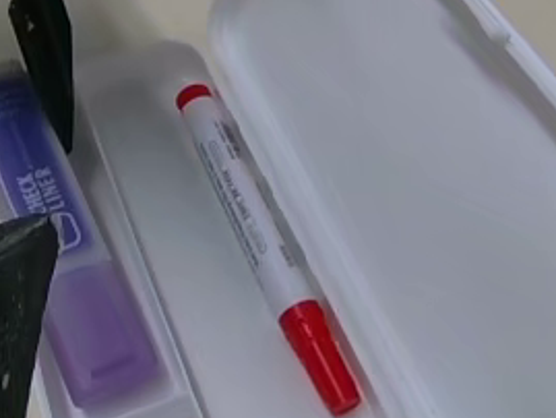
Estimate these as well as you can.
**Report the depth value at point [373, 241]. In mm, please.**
roughly 250 millimeters

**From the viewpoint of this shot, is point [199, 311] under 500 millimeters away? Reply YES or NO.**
YES

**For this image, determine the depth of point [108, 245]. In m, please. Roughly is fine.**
roughly 0.27 meters

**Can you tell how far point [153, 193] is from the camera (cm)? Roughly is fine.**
roughly 28 centimeters

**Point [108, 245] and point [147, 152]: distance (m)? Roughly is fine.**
roughly 0.04 meters

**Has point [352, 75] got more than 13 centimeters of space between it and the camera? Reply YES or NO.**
YES

